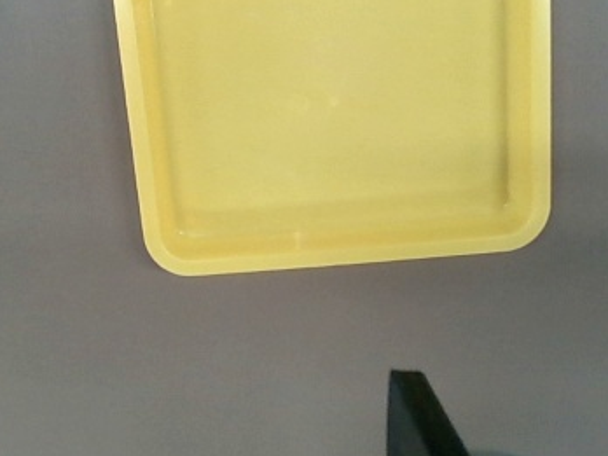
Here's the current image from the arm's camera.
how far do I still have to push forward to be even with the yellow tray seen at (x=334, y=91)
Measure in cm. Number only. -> 40.4
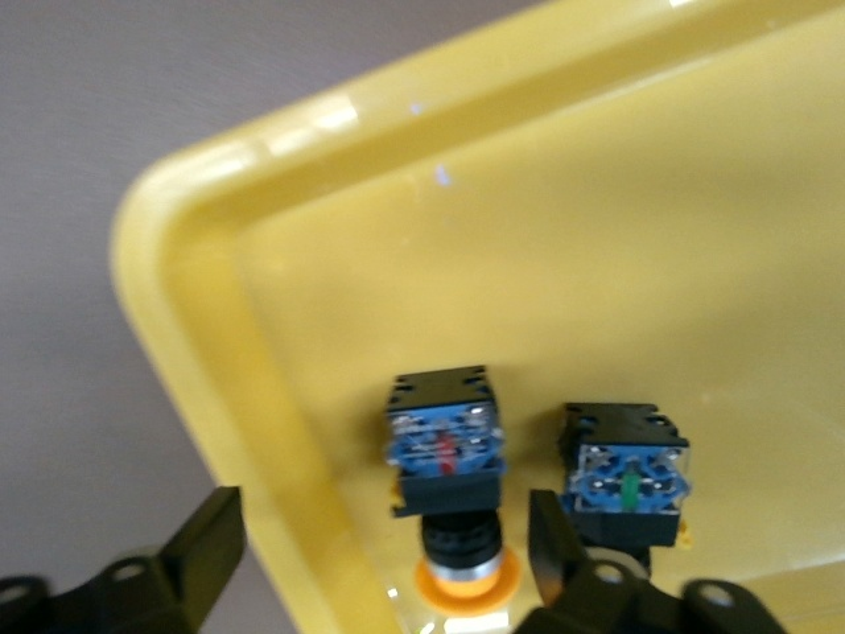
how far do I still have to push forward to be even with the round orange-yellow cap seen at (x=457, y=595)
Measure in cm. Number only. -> 0.9
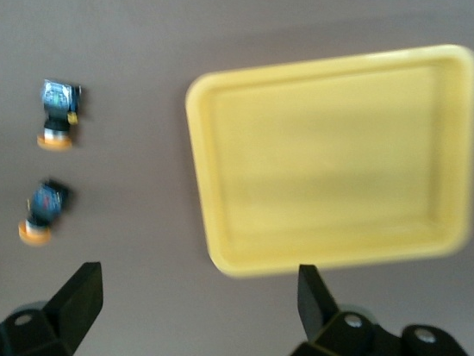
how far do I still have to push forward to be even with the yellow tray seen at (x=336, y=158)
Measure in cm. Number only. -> 26.9
